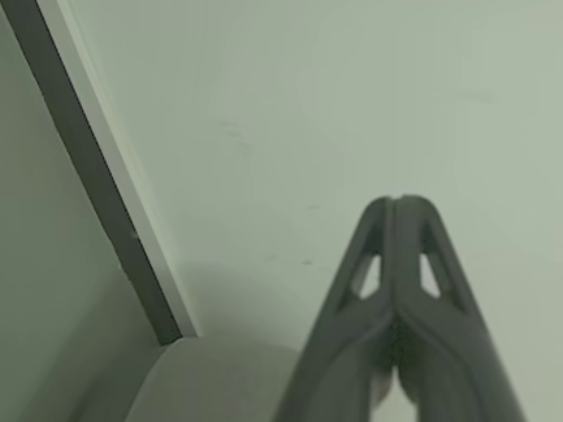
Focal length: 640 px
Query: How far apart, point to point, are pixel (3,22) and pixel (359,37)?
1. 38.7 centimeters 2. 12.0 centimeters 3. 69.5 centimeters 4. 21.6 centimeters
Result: 1
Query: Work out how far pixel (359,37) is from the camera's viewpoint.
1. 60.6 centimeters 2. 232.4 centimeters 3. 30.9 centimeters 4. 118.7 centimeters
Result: 1
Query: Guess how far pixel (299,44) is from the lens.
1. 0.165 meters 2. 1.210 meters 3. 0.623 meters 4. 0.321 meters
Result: 3
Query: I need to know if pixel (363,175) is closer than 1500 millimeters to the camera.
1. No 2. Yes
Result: 2
